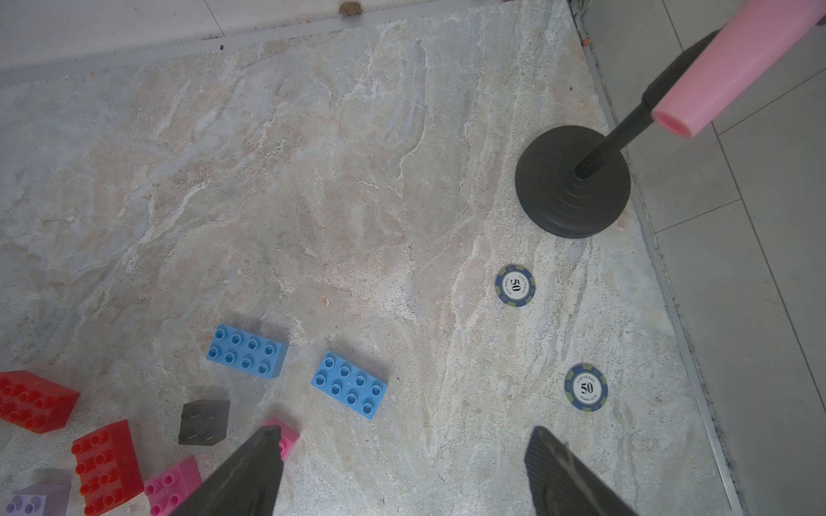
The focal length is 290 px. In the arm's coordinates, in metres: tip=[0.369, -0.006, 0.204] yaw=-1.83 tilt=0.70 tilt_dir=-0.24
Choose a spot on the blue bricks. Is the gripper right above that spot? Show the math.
Blue bricks: at (349, 385)
Where the gripper would land: (404, 379)
Gap right in the image ≈ -0.049 m
Gap up in the image ≈ -0.003 m
Image right, in the arm's axes = (cos(yaw), sin(yaw)) = (cos(-1.83), sin(-1.83)) = (-0.256, -0.967)
Image up, in the arm's axes = (-sin(yaw), cos(yaw)) = (0.967, -0.256)
Move = gap right × image right + gap up × image up = -0.049 × (-0.256, -0.967) + (-0.003) × (0.967, -0.256) = (0.010, 0.048) m
Target = tip + move = (0.369, -0.006) + (0.010, 0.048) = (0.379, 0.042) m
Distance to move = √(0.010² + 0.048²) = 0.049 m
Lined up (within 0.02 m)? 0.049 ≥ 0.02, so no
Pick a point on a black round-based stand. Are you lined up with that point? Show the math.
Black round-based stand: at (572, 179)
Where the gripper would land: (404, 379)
Gap right in the image ≈ 0.169 m
Gap up in the image ≈ 0.185 m
Image right, in the arm's axes = (cos(yaw), sin(yaw)) = (cos(-1.83), sin(-1.83)) = (-0.256, -0.967)
Image up, in the arm's axes = (-sin(yaw), cos(yaw)) = (0.967, -0.256)
Move = gap right × image right + gap up × image up = 0.169 × (-0.256, -0.967) + 0.185 × (0.967, -0.256) = (0.136, -0.211) m
Target = tip + move = (0.369, -0.006) + (0.136, -0.211) = (0.505, -0.217) m
Distance to move = √(0.136² + (-0.211)²) = 0.251 m
Lined up (within 0.02 m)? 0.251 ≥ 0.02, so no
